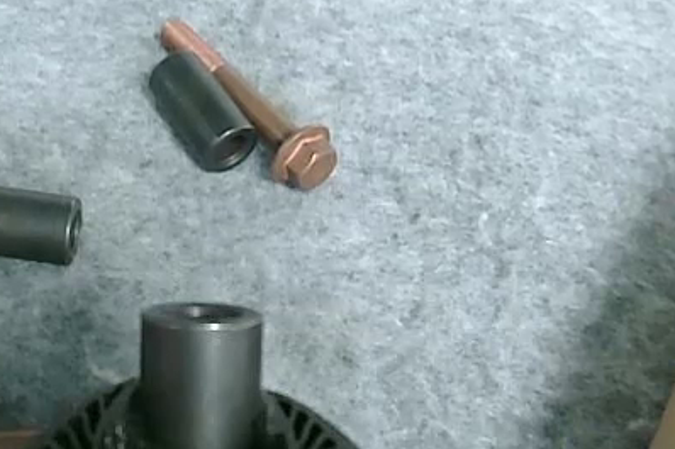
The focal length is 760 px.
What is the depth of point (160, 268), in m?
0.196
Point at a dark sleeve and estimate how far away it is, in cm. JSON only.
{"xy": [200, 415], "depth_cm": 11.3}
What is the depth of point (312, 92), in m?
0.239
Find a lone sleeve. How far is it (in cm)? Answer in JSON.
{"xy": [9, 221], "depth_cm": 18.3}
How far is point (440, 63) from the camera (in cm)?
25.6
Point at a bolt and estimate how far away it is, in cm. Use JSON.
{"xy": [246, 107], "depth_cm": 21.9}
